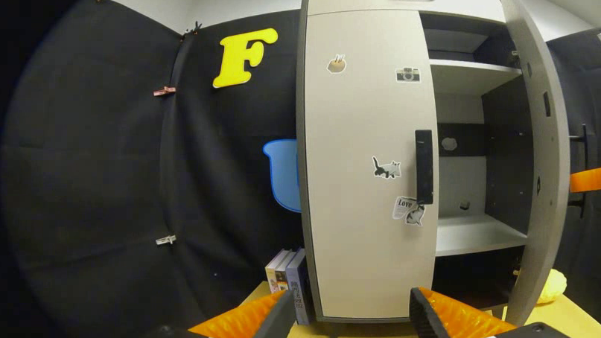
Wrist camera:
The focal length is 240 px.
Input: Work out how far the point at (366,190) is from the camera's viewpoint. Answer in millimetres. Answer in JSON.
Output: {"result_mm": 426}
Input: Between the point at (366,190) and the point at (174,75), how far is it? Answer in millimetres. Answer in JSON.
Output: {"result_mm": 1015}
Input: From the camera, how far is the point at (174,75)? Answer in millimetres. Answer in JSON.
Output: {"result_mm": 909}
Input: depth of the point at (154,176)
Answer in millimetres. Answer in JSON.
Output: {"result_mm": 843}
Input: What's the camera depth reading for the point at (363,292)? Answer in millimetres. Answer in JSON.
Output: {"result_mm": 445}
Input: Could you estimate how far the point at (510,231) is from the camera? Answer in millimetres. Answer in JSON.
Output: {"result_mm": 399}
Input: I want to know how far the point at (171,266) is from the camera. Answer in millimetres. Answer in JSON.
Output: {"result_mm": 849}
